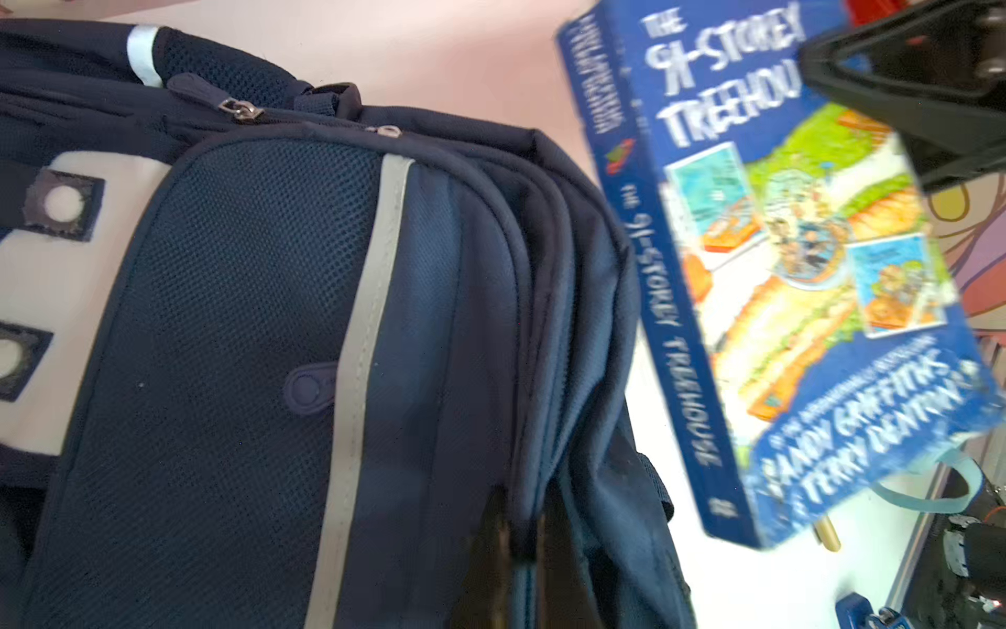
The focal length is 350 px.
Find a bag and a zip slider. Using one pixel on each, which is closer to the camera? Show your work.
Bag: at (211, 228), depth ≈ 12.8 cm
Zip slider: at (186, 84), depth ≈ 15.7 cm
Compare the depths: 12.8 < 15.7
Answer: bag
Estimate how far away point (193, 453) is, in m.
0.12
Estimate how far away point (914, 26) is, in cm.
14.4
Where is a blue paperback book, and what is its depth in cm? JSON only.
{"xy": [826, 378], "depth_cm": 13.8}
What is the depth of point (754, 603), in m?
0.28
